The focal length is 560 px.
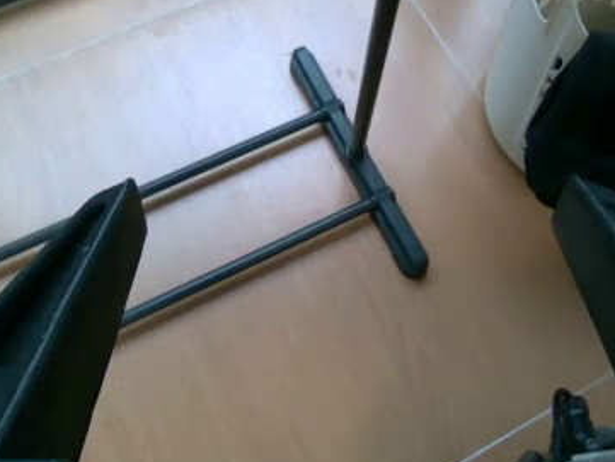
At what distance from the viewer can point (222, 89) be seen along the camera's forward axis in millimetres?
833

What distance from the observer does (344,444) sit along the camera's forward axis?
0.692 metres

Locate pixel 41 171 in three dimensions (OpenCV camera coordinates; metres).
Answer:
(-0.372, -0.084, 0.788)

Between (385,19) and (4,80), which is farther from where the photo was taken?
(4,80)

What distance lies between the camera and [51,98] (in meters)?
0.820

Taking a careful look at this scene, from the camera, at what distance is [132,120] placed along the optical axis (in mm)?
814

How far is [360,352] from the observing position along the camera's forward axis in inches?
28.76

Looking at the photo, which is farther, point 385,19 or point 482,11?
point 482,11

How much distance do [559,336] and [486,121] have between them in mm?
328

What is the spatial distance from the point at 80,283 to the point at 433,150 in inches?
27.89

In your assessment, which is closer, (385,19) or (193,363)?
(385,19)

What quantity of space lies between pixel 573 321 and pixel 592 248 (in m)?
0.625

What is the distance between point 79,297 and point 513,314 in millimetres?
683

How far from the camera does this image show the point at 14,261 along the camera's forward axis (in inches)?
29.56

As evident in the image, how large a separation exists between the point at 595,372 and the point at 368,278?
31.9cm

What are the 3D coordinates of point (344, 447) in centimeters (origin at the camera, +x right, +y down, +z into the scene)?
(4.7, 26.5, 69.2)

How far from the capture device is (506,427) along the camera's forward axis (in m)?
0.705

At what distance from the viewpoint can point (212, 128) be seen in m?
0.814

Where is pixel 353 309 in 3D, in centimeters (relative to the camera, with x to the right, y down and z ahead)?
(6.2, 10.3, 74.7)

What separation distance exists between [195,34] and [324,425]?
0.598 metres

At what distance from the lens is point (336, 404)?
70.8cm
